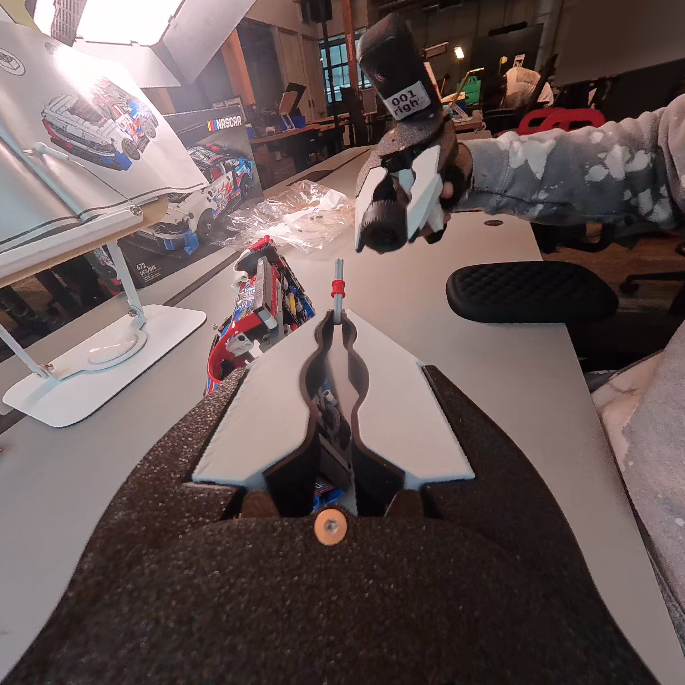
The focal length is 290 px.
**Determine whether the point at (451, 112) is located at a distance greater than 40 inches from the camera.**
yes

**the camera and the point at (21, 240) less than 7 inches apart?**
no

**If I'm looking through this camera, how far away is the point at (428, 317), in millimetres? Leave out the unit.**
376

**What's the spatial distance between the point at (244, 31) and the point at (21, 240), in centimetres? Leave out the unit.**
682.0

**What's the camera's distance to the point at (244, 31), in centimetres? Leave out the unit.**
471.8

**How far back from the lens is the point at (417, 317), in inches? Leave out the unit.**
14.9

